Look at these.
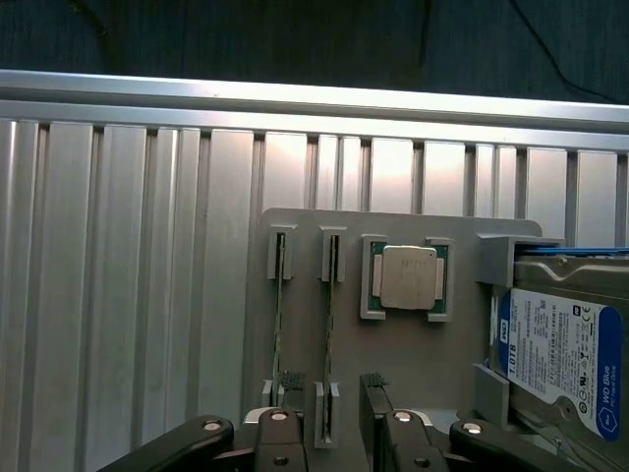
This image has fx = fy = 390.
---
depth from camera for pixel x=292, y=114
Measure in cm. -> 29.4 centimeters
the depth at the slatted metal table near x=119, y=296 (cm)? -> 28.1 centimeters
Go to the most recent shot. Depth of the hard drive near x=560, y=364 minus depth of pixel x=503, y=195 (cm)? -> -9.3 centimeters
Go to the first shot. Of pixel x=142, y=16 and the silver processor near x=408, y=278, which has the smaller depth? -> the silver processor near x=408, y=278
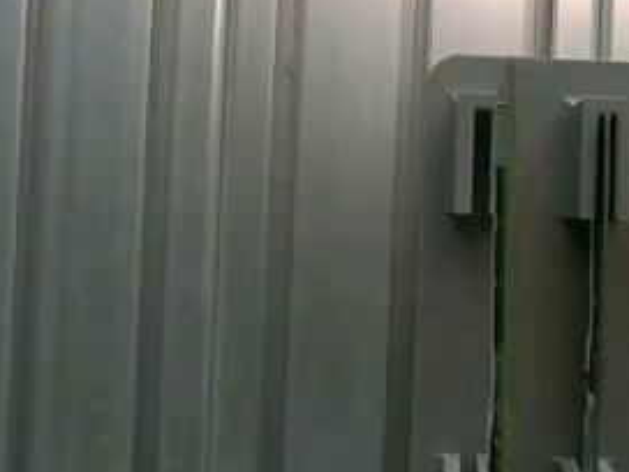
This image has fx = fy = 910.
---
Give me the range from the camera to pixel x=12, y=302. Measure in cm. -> 30.5 centimeters
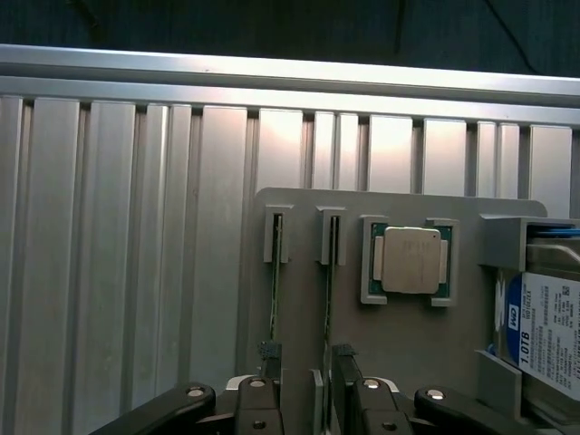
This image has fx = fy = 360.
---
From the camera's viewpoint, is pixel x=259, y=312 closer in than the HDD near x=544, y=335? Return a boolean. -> false
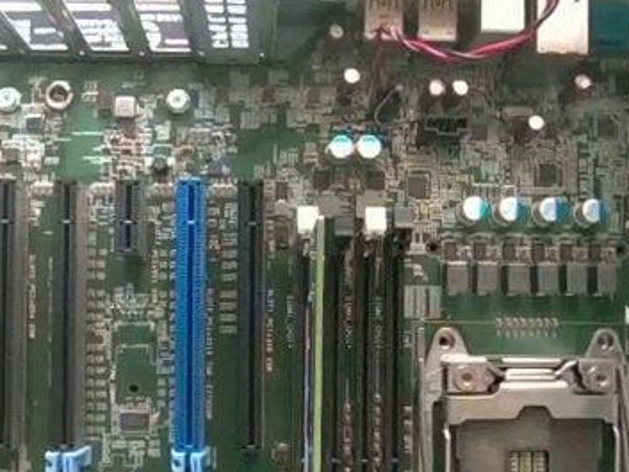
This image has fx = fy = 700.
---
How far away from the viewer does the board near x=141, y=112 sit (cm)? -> 24.6 centimeters
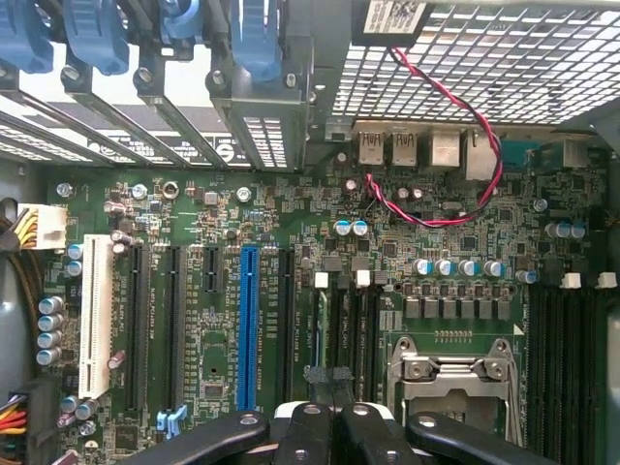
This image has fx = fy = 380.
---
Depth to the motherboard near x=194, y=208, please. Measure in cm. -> 21.7 centimeters
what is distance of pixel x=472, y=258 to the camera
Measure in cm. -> 22.1 centimeters
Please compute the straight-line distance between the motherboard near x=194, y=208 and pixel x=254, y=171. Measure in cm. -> 4.0 centimeters
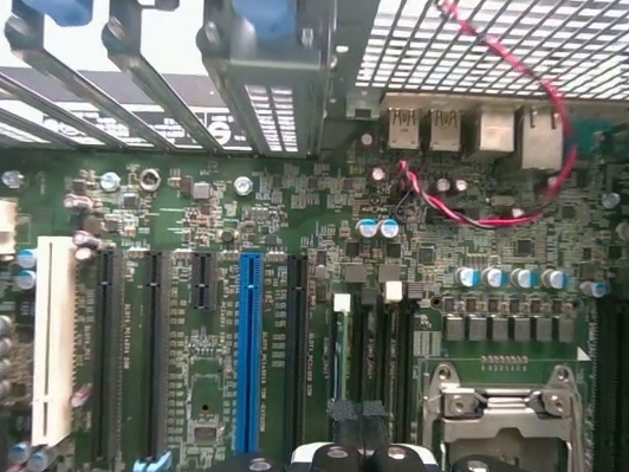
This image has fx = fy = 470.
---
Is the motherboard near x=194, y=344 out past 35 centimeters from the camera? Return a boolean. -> false
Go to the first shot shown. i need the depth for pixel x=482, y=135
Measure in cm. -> 29.3 centimeters
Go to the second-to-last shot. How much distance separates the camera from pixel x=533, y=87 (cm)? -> 14.3 centimeters
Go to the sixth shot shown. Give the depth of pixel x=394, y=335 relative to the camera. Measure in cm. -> 20.7 centimeters
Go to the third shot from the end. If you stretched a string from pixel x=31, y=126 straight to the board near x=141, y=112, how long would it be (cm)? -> 3.8 centimeters
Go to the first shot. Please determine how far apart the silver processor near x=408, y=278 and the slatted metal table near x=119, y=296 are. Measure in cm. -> 20.8 centimeters
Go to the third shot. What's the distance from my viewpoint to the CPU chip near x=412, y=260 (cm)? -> 23.3 centimeters
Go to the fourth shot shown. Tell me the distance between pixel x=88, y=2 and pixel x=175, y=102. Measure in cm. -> 4.7 centimeters
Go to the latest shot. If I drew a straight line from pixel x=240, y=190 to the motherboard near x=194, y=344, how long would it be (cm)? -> 7.2 centimeters
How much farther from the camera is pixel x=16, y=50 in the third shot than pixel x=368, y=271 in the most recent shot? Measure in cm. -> 3.7 centimeters
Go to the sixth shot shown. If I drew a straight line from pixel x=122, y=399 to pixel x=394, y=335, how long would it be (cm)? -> 12.5 centimeters
